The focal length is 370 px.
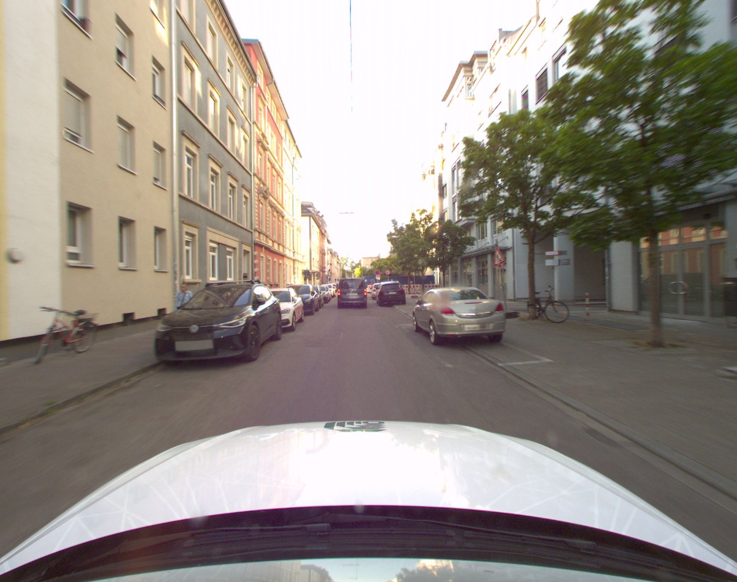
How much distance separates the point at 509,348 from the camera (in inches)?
333

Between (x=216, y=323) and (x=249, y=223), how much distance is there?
17.5m

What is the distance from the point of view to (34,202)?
22.8 ft

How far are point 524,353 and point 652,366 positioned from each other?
210 cm

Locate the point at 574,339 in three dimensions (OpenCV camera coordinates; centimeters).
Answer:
(478, 112, 896)

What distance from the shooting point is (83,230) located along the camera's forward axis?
8600mm

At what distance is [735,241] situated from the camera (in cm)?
1034

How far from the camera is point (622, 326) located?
36.1 feet

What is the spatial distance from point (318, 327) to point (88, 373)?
292 inches

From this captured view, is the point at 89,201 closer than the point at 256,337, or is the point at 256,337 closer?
the point at 256,337

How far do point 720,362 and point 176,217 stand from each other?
591 inches

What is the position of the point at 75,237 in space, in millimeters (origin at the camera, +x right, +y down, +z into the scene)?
(-7128, -1272, 8524)

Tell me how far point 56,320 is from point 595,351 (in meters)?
10.7

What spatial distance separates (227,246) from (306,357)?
13478 mm

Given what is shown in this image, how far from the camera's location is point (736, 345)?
7647mm

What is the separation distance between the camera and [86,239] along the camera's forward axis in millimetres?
8615

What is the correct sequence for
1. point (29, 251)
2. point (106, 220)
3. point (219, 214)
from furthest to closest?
point (219, 214)
point (106, 220)
point (29, 251)

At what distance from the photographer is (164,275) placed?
12.0 meters

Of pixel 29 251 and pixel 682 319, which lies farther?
pixel 682 319

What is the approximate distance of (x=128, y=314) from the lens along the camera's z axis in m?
10.3

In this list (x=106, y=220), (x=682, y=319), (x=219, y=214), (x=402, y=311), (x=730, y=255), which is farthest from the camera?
(x=402, y=311)

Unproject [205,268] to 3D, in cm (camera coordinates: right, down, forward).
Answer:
(-727, -99, 1590)

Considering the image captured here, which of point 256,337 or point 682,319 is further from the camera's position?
point 682,319
